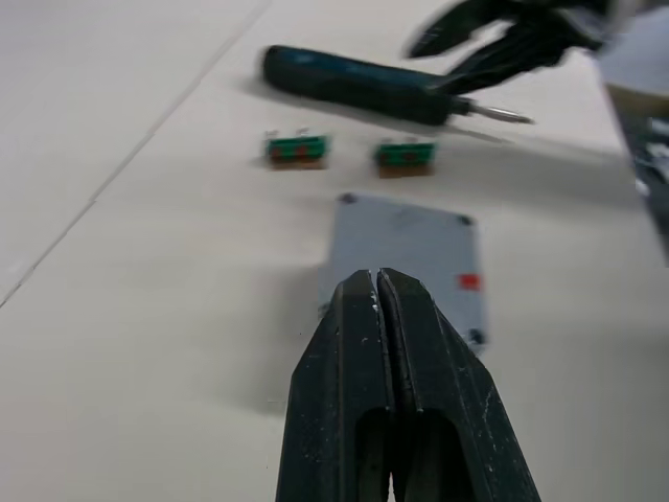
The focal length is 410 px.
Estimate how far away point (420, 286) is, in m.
0.080
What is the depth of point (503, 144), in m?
0.349
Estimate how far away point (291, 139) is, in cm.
29.4
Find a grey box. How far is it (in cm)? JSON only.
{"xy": [423, 243], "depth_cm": 19.9}
